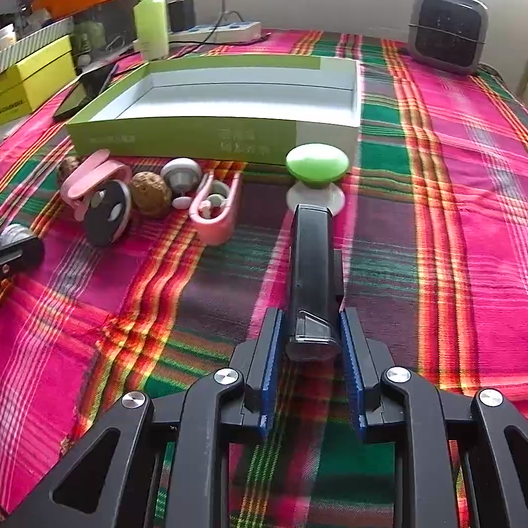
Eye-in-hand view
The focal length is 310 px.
Prompt: Would shoving the black phone leftward bring it closer to the middle of the picture?
Response: no

Prompt: Relative to the green bottle at column 150, row 10, is the camera's pointing error a leftward one?
Response: no

Prompt: If the photo were flipped upside down, which of the green-topped knob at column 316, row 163 or the green bottle at column 150, row 10 would end up nearer the bottom edge?
Response: the green bottle

Prompt: Sliding the power strip toward the black phone? Push it right or left, as the camera sees it?
Response: left

Prompt: If the arm is centered on the green bottle at column 150, row 10 and needs to be centered on the green-topped knob, does it move left or right in the camera view?
Response: right

Prompt: To bring the camera into contact with one of the green-topped knob or the black phone, which needs more travel?
Response: the black phone

